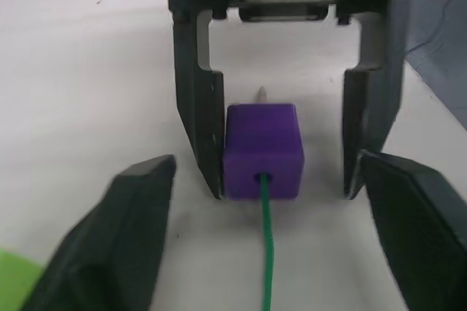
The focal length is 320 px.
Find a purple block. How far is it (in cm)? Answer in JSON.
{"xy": [264, 143], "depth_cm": 11.6}
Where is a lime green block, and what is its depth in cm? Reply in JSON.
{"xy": [7, 277], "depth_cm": 9.4}
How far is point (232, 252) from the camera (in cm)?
11.7
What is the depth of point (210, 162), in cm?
12.0
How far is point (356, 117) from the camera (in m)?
0.112
